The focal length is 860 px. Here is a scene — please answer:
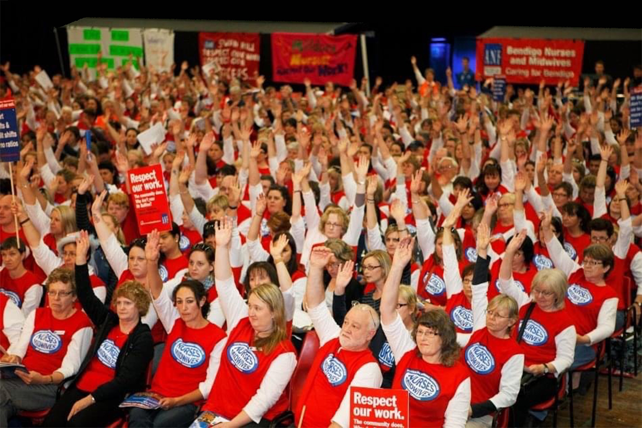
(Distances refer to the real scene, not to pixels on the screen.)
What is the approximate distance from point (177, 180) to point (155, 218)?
4.93 ft

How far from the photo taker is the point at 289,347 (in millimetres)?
4797

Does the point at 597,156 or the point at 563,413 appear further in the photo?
the point at 597,156

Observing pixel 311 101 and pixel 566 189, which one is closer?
pixel 566 189

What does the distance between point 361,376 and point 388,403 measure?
88cm

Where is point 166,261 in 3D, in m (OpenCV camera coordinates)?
(-1.14, 0.35, 6.36)

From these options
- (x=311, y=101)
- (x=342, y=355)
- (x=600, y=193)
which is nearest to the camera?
(x=342, y=355)

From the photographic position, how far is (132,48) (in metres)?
18.8

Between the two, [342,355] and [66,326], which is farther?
[66,326]

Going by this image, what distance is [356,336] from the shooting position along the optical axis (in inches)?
177

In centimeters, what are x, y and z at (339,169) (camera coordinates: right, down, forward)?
(19, -44, 855)

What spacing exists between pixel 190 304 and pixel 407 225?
103 inches

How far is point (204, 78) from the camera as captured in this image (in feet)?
52.4

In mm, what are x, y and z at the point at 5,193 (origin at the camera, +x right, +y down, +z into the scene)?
(-2882, -188, 7902)

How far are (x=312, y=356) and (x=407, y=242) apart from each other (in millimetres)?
861

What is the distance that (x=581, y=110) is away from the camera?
12.3m

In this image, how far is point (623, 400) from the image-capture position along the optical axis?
6.13 m

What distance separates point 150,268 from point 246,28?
46.0 feet

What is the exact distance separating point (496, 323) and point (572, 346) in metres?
0.70

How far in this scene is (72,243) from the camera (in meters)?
6.18

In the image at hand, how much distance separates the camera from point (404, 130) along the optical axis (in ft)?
37.1

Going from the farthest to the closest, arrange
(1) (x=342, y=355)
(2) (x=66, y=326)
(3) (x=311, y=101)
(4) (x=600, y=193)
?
(3) (x=311, y=101)
(4) (x=600, y=193)
(2) (x=66, y=326)
(1) (x=342, y=355)

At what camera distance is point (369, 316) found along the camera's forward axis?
14.8 ft
